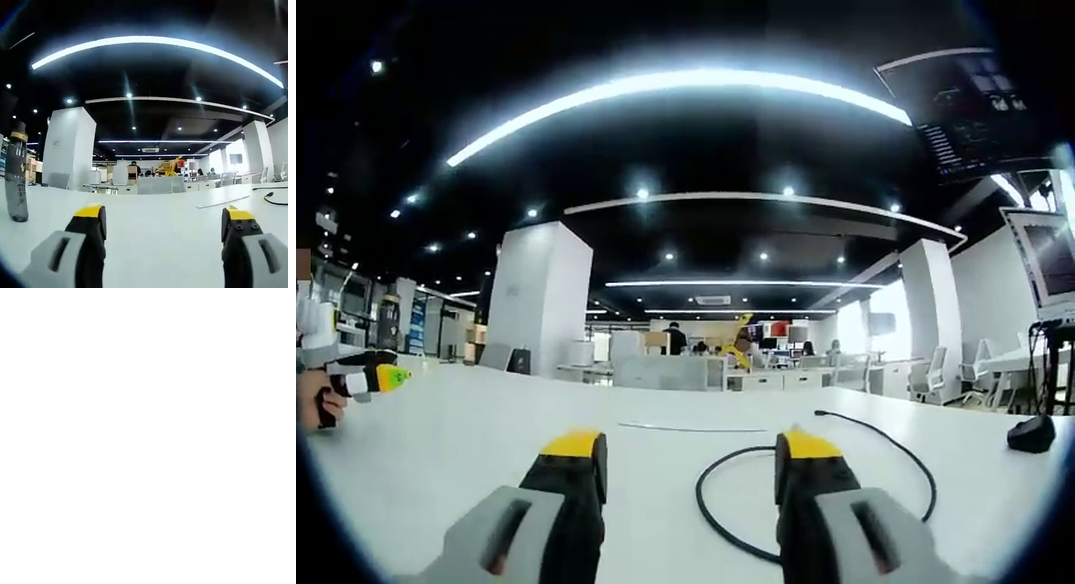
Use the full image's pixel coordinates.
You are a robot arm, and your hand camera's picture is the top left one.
Out of the white desk at (158, 222) and pixel (77, 181), the one further from the camera is pixel (77, 181).
Straight-line distance, pixel (91, 194) to the white desk at (158, 222): 0.81 meters.
The distance between the lens and pixel (91, 194) is 0.96 meters.
Subtracting the depth of pixel (195, 125) from that of pixel (133, 158) gives 1.48 meters.
